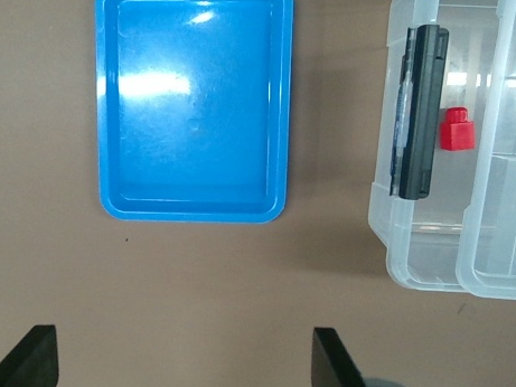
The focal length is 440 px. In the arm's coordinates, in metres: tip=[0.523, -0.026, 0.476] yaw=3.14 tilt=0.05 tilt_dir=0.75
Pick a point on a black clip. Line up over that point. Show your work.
Black clip: at (419, 112)
Where the gripper would land: (217, 191)
Error right in the image ≈ 0.215 m
Error up in the image ≈ 0.101 m
Image right, in the arm's axes = (cos(yaw), sin(yaw)) = (cos(3.14), sin(3.14)) = (-1.000, 0.002)
Image up, in the arm's axes = (-sin(yaw), cos(yaw)) = (-0.002, -1.000)
Move = error right * image right + error up * image up = 0.215 * (-1.000, 0.002) + 0.101 * (-0.002, -1.000) = (-0.215, -0.101) m
New position = tip + move = (0.523, -0.026) + (-0.215, -0.101) = (0.308, -0.127) m
Distance to move = sqrt((-0.215)^2 + (-0.101)^2) = 0.238 m
Lined up before moving (within 0.02 m)? 0.238 >= 0.02, so no
